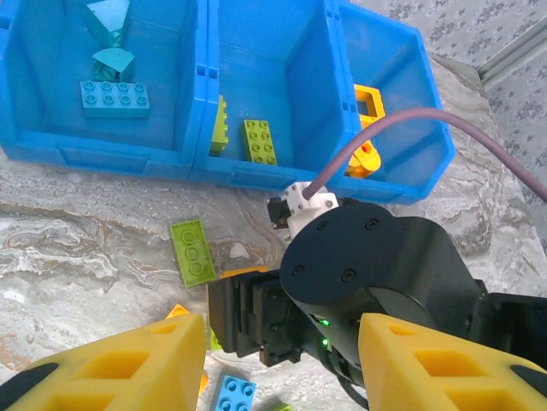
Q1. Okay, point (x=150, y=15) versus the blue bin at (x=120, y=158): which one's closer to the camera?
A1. The blue bin at (x=120, y=158)

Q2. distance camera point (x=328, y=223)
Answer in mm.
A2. 162 millimetres

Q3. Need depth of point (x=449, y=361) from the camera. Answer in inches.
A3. 2.7 inches

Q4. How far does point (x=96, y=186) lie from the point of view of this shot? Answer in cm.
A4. 33.1 centimetres

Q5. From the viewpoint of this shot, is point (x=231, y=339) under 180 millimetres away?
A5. No

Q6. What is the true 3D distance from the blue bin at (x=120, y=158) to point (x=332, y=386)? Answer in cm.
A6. 31.4 centimetres

